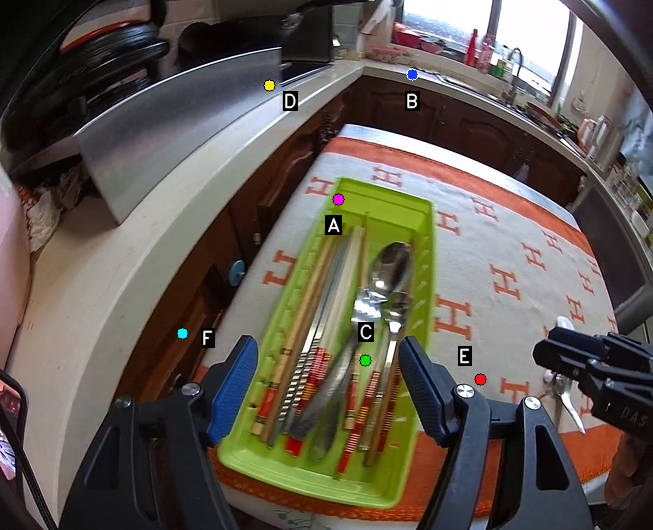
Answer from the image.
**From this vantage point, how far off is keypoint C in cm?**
The camera is 20.3 cm from keypoint C.

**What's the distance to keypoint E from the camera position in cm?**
19.4 cm from the camera.

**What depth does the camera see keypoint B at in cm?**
Approximately 64.8 cm.

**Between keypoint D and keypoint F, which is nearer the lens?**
Keypoint F is in front.

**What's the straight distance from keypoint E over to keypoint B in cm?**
Close to 95.7 cm.

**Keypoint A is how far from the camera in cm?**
28.6 cm or so.

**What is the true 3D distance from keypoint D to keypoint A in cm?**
About 22.8 cm.

